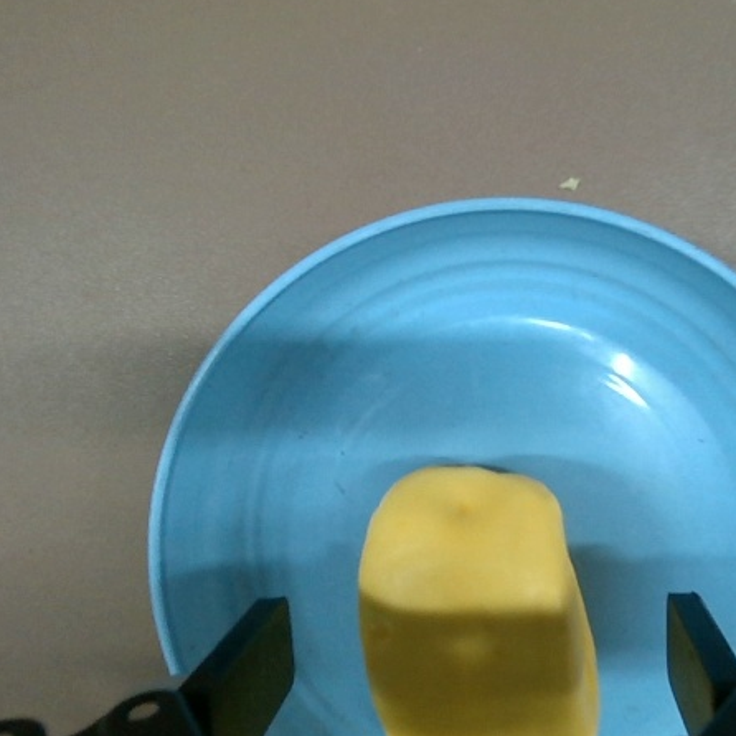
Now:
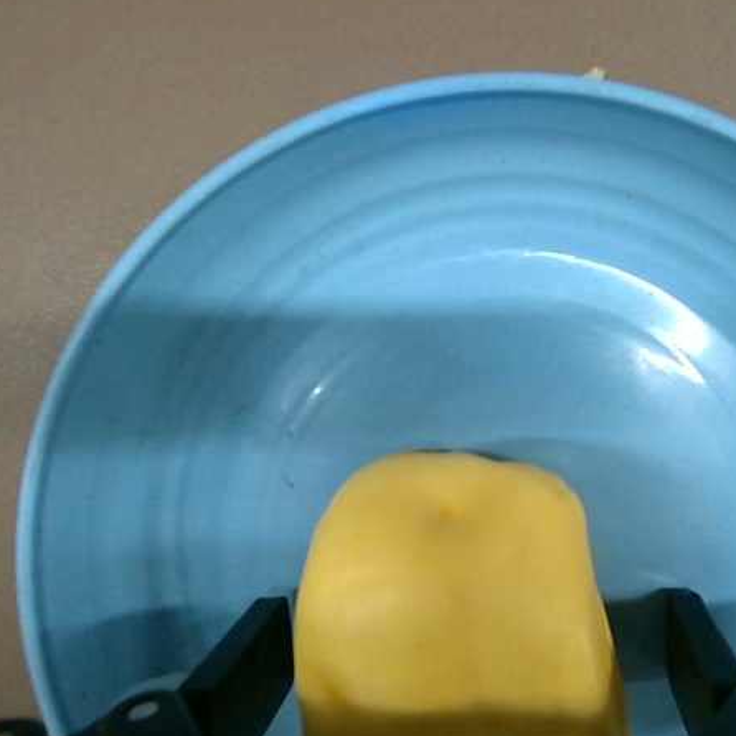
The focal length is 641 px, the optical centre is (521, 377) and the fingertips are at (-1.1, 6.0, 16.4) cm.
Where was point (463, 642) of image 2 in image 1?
[475, 596]
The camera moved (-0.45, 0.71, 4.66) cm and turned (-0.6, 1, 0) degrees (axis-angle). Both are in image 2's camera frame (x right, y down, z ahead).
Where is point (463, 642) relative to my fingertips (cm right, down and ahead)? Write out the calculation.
Same point in image 1: (475, 596)
Lens distortion: small
Corrected for the turn = (475, 596) rotated by (0.6, -1, 0) degrees = (464, 589)
Disparity in y = 589 - 642 = -53 px
Pixels from centre = 589 - 377 = 212 px
Depth = (focal length * move down - pixels from centre * move ahead) / disparity = (641 * 0.71 - 212 * 4.66) / (-53) = (455.11 - 987.92) / (-53) = -532.81 / (-53) = 10.1 cm
Right of the camera = (x - centre x) * depth / focal length = (463 - 521) * 10.1 / 641 = -0.9 cm
Down from the camera = (y - centre y) * depth / focal length = (642 - 377) * 10.1 / 641 = 4.2 cm
From the fingertips = (right, down, depth) - fingertips = (-0.9, 4.2, 10.1) - (-1.1, 6.0, 16.4) = (0.2, -1.8, -6.3) cm
Would the fingertips close on that exact spot? no
